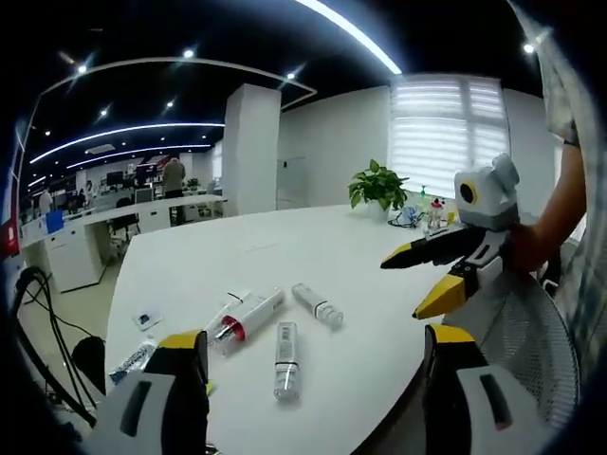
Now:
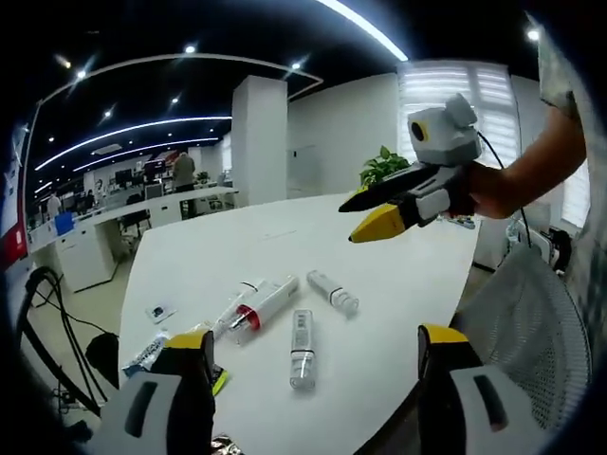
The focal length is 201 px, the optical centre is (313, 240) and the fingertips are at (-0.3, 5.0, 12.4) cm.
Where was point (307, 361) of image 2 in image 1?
[291, 373]
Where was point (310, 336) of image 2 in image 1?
[294, 349]
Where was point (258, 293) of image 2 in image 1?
[243, 305]
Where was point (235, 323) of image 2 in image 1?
[221, 334]
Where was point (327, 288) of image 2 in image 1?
[312, 302]
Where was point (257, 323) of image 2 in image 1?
[242, 335]
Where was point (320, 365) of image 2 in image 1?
[304, 377]
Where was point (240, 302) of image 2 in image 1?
[225, 313]
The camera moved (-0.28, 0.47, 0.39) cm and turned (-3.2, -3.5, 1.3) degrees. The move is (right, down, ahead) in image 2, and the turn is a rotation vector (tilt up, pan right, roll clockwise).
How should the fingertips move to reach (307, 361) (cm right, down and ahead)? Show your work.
Same point in image 1: (291, 373)
Lens distortion: too large to triangulate
Estimated depth ≈ 20.2 cm
Right of the camera ≈ -0.6 cm
Down from the camera ≈ 14.0 cm
From the fingertips = (right, down, depth) − fingertips = (-0.6, 14.0, 20.2) − (-0.3, 5.0, 12.4) = (-0.3, 9.0, 7.8) cm
Would the fingertips close on that exact spot? no
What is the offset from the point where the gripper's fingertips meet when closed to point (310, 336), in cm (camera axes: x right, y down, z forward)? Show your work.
Same point in image 1: (294, 349)
Lens distortion: too large to triangulate
Estimated depth ≈ 23.3 cm
Right of the camera ≈ -0.3 cm
Down from the camera ≈ 12.2 cm
From the fingertips = (right, down, depth) − fingertips = (-0.3, 12.2, 23.3) − (-0.3, 5.0, 12.4) = (0.0, 7.2, 10.9) cm
Would the fingertips close on that exact spot? no
